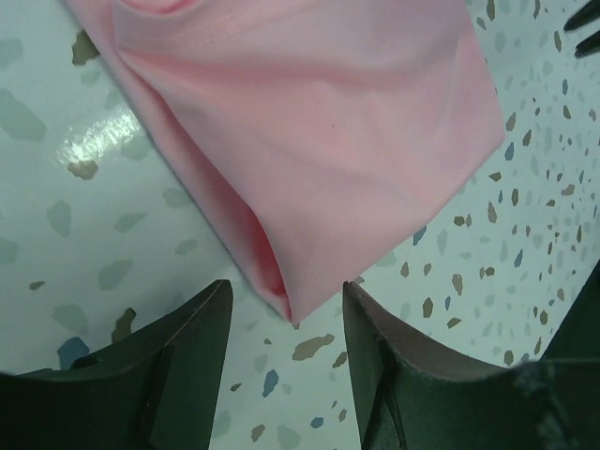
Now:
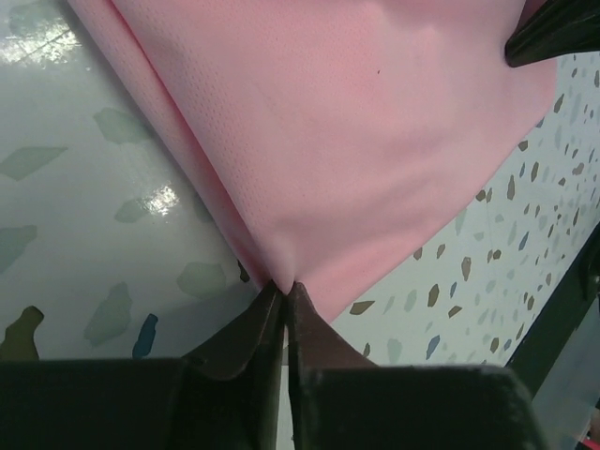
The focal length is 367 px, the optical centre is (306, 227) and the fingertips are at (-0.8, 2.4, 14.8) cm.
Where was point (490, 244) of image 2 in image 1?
[480, 262]
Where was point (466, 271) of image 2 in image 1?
[458, 286]
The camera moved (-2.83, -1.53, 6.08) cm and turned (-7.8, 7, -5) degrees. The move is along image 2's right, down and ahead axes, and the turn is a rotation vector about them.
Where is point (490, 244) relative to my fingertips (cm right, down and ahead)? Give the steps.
Same point in image 1: (480, 262)
Lens distortion: small
Without the rotation = (480, 262) rotated by (7.8, -7, 5) degrees = (426, 224)
Shift in x = 426 − 490 = -64 px
Pixels from centre = 426 − 306 = 120 px
Depth = (focal length × move right − pixels from centre × move ahead) ÷ shift = (367 × (-2.83) − 120 × 6.08) ÷ (-64) = (-1038.61 − 729.6) ÷ (-64) = -1768.21 ÷ (-64) = 27.6 cm
Right of the camera ≈ 14.0 cm
Down from the camera ≈ 1.2 cm
From the fingertips = (right, down, depth) − fingertips = (14.0, 1.2, 27.6) − (-0.8, 2.4, 14.8) = (14.8, -1.2, 12.8) cm
Between the fingers? no
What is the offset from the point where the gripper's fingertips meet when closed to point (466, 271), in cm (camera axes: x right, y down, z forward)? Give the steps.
Same point in image 1: (458, 286)
Lens distortion: small
Without the rotation = (458, 286) rotated by (7.8, -7, 5) degrees = (403, 245)
Shift in x = 403 − 466 = -63 px
Pixels from centre = 403 − 306 = 97 px
Depth = (focal length × move right − pixels from centre × move ahead) ÷ shift = (367 × (-2.83) − 97 × 6.08) ÷ (-63) = (-1038.61 − 589.76) ÷ (-63) = -1628.37 ÷ (-63) = 25.8 cm
Right of the camera = (x − centre x) × depth ÷ focal length = (466 − 306) × 25.8 ÷ 367 = 11.2 cm
Down from the camera = (y − centre y) × depth ÷ focal length = (271 − 227) × 25.8 ÷ 367 = 3.1 cm
From the fingertips = (right, down, depth) − fingertips = (11.2, 3.1, 25.8) − (-0.8, 2.4, 14.8) = (12.0, 0.7, 11.0) cm
Between the fingers? no
